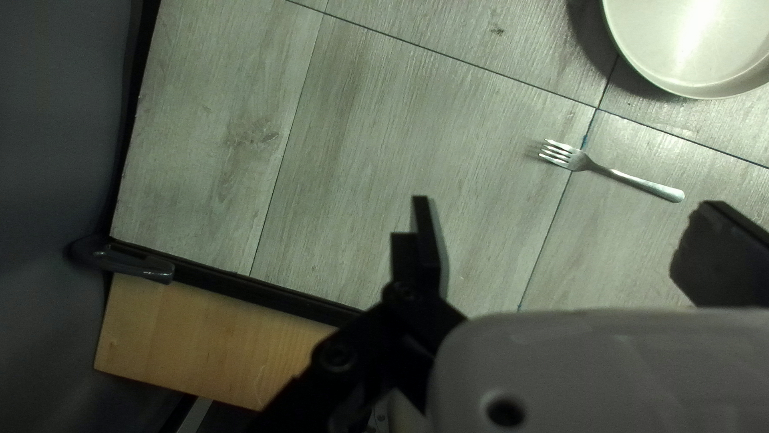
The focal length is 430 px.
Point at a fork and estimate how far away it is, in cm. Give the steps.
Location: (629, 177)
Edges: (542, 147), (680, 201)
Size in the image = sqrt((680 - 542)**2 + (201 - 147)**2) = 148 px
Actual size ~ 17.3 cm
Depth = focal length * actual size / size in the image = 430 * 17.3 / 148 = 50.3 cm
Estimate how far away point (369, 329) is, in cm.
10.3
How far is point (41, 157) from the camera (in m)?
0.367
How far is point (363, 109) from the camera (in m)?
0.456
